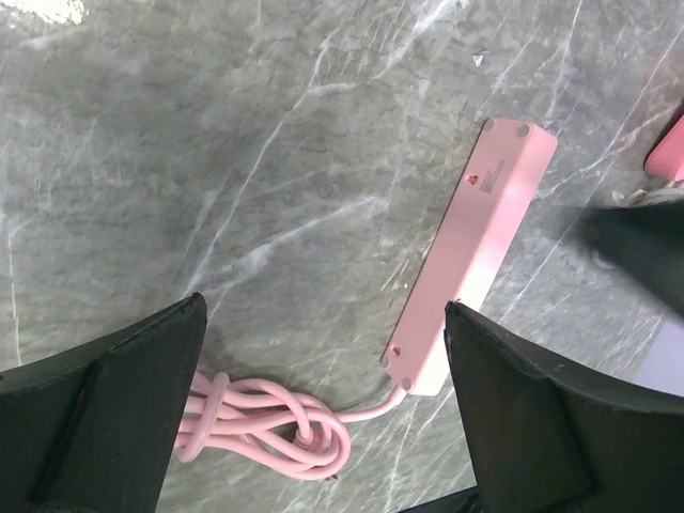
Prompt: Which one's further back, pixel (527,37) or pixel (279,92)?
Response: pixel (527,37)

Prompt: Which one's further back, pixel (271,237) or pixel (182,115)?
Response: pixel (271,237)

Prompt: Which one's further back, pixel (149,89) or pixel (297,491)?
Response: pixel (297,491)

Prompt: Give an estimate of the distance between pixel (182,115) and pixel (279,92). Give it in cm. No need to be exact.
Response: approximately 5cm

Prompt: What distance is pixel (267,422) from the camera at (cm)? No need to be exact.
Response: approximately 25cm

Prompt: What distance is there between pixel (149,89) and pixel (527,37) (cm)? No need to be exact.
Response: approximately 24cm

